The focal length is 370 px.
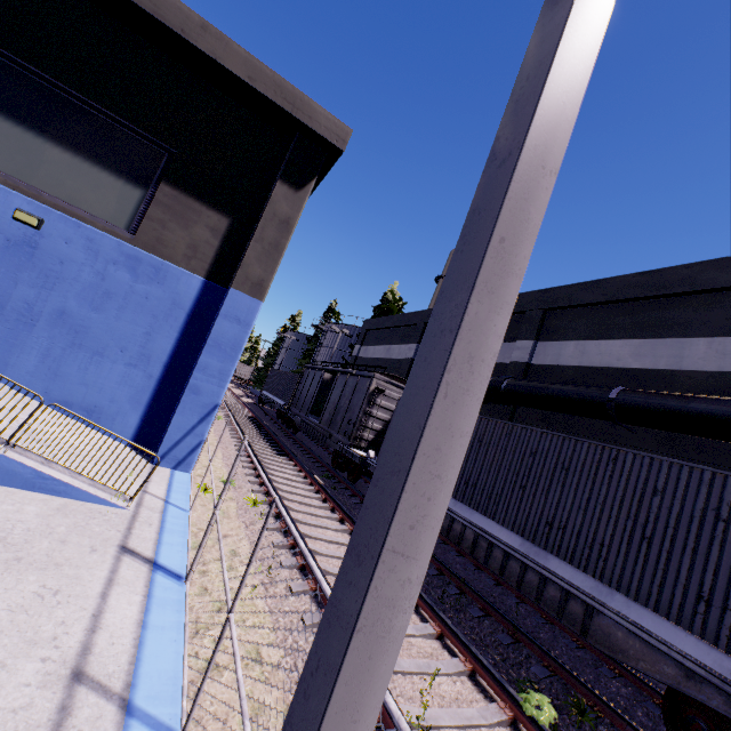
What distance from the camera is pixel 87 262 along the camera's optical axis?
9016 mm

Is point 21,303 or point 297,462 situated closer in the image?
point 21,303

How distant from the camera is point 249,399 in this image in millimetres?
42062

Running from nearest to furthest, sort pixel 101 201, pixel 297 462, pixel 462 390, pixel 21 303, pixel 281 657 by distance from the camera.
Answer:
1. pixel 462 390
2. pixel 281 657
3. pixel 21 303
4. pixel 101 201
5. pixel 297 462

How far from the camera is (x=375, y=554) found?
1002mm

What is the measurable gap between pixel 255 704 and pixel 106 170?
37.3 ft

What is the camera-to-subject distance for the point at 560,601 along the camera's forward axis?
6680 mm

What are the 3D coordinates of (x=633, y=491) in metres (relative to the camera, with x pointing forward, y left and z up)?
(6.47, -4.74, -2.23)

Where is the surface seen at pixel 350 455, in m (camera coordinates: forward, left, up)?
(15.50, 0.65, -3.80)

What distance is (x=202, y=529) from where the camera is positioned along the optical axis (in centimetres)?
701

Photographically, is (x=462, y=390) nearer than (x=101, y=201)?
Yes

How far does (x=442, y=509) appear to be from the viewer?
3.51 ft

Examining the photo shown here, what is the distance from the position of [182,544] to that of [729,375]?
1355 centimetres

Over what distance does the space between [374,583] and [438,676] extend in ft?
18.6

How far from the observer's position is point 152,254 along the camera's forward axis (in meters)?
9.59

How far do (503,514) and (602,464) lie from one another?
98.5 inches

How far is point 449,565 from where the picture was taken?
9.93m

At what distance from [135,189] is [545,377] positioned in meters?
15.0

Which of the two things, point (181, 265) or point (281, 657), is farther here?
point (181, 265)

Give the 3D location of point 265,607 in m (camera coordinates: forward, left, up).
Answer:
(5.35, 1.46, -3.53)

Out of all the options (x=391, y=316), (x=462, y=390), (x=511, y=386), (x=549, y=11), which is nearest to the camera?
(x=462, y=390)

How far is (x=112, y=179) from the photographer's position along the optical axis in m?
9.27

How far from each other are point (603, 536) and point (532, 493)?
62.7 inches
